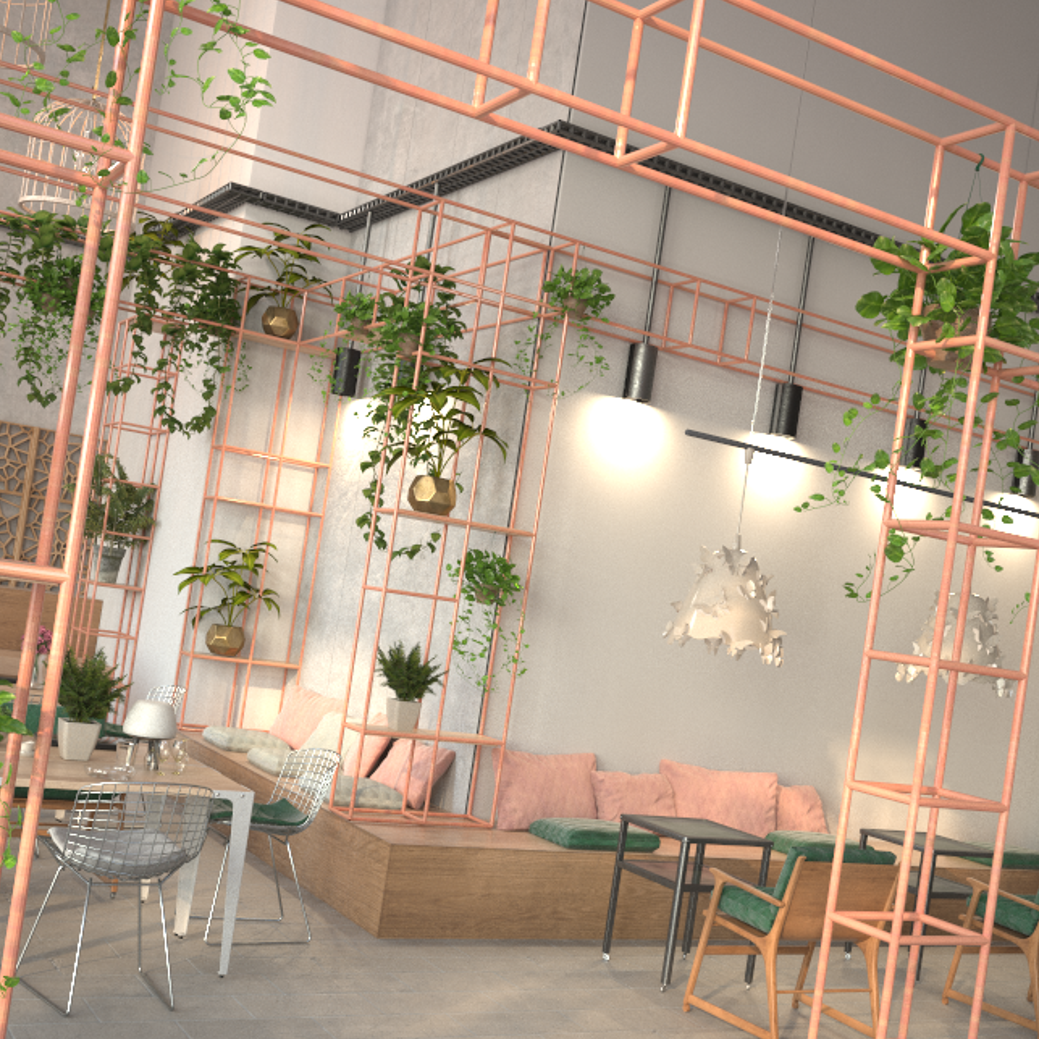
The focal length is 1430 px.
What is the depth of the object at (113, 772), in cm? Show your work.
Edge pixels: (87, 773), (134, 772)
Real size ≈ 20.5 cm
Apparent size = √((134 - 87)² + (773 - 772)²) = 47 px
Depth = focal length · real size / apparent size = 1430 · 20.5 / 47 = 623.7 cm
